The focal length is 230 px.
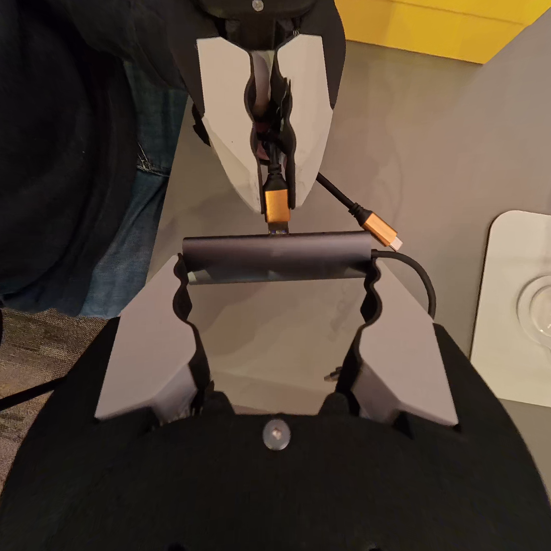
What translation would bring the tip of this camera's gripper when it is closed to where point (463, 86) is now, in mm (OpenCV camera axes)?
(235, -223, 138)

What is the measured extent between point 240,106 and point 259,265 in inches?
3.26

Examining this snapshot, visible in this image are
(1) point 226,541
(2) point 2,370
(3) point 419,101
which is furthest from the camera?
(2) point 2,370

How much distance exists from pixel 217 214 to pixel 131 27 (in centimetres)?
17.7

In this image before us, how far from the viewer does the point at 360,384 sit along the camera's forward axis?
7.0cm

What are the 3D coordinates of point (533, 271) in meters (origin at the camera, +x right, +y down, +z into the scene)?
(0.312, -0.005, 0.280)

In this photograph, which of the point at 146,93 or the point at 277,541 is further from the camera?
the point at 146,93

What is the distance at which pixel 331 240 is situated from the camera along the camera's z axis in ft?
0.444

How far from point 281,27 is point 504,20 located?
0.289 meters

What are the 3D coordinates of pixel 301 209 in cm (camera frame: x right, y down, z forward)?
(3.3, -8.4, 29.3)

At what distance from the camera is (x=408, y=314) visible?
0.087 m

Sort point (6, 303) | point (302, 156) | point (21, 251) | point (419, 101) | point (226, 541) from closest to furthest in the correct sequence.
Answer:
point (226, 541), point (302, 156), point (21, 251), point (419, 101), point (6, 303)

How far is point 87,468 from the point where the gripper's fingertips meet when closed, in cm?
12.5

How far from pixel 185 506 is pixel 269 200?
117 mm

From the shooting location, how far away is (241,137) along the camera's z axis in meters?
0.118

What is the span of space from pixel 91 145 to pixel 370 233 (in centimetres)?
32.3

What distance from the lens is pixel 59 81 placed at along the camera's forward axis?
0.790ft

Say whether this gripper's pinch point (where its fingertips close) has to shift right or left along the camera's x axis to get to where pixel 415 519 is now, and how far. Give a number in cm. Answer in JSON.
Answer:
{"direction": "right", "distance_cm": 2.3}

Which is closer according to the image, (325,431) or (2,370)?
(325,431)

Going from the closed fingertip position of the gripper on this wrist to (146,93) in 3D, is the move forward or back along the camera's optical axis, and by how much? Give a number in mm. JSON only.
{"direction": "forward", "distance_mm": 148}

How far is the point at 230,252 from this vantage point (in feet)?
0.439

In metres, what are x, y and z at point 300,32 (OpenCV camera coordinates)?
(0.013, -0.131, 0.125)

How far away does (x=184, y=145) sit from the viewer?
11.61 inches

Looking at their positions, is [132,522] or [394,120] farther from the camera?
[394,120]

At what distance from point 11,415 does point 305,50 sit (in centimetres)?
161.3

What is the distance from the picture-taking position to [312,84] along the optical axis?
123 mm

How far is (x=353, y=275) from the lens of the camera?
146 millimetres
